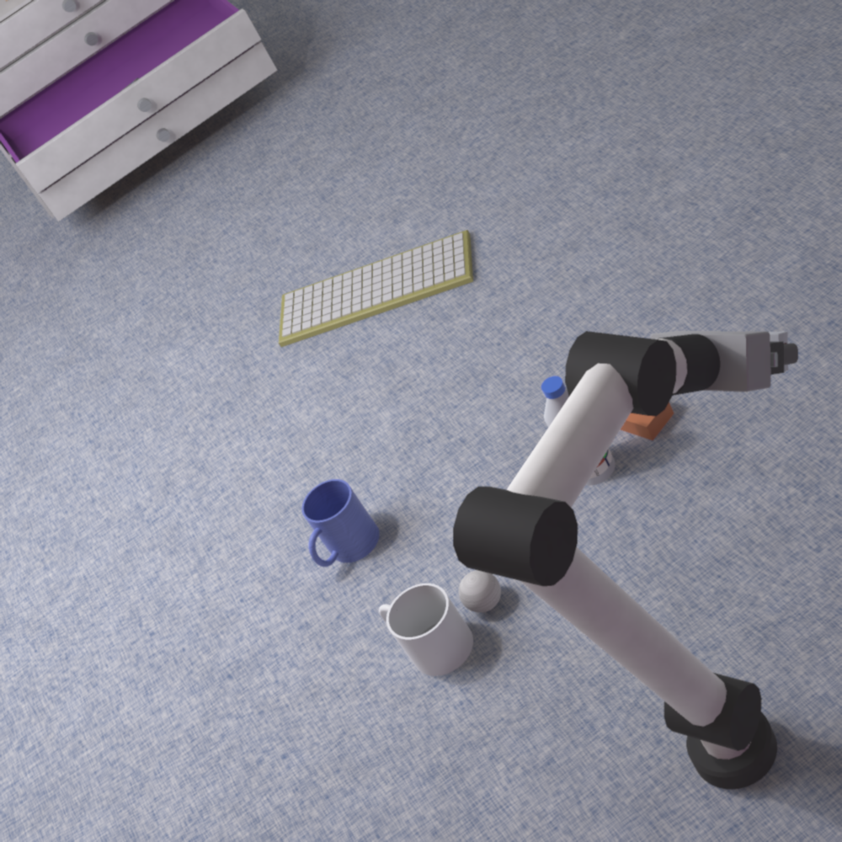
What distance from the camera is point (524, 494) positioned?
1.324m

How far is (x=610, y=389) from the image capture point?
1.428 m

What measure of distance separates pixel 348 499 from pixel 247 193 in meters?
1.005

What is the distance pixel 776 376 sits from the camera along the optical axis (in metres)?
2.114

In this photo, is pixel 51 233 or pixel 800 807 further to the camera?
pixel 51 233

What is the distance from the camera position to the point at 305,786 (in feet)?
6.458

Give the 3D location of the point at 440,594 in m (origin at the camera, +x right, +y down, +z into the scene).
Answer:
(0.026, 0.229, 2.001)

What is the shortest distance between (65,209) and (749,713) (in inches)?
75.05

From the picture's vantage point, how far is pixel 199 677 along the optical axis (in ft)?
7.139

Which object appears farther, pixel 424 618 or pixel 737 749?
pixel 424 618

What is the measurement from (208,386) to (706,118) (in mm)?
968

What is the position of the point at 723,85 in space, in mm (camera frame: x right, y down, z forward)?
(522, -578, 2618)

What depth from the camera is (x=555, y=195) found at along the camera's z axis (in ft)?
8.534

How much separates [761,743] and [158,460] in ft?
4.002

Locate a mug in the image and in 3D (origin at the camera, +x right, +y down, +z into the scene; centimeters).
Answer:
[338, 523], at (-11.6, 14.5, 215.0)

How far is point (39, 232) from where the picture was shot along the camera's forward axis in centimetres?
325.4

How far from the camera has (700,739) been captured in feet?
5.519

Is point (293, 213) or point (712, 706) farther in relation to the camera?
point (293, 213)
